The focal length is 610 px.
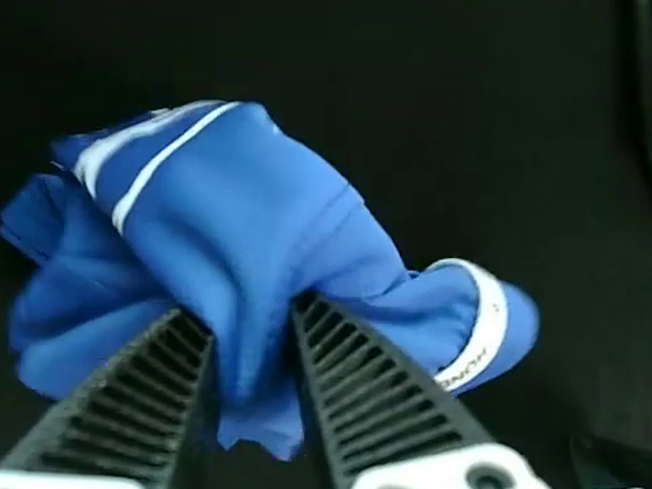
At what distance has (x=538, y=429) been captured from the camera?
294mm

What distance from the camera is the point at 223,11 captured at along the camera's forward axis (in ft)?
1.055

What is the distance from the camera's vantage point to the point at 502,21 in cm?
37.6

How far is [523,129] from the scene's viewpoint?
350 mm

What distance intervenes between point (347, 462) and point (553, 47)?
34.5 cm

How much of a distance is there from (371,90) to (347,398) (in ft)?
0.898

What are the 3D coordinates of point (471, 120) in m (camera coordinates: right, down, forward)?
(0.085, -0.072, 0.356)

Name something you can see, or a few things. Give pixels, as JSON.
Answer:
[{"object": "bunched shirt", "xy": [232, 230]}]

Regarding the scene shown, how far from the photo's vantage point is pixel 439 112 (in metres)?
0.358

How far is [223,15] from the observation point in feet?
1.056

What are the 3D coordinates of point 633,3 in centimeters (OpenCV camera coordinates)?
(18.6, -14.6, 36.9)

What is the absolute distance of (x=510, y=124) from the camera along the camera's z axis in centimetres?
35.2

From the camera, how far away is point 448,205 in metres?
0.340

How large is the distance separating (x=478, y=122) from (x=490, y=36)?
61 mm

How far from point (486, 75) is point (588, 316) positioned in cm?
15.1
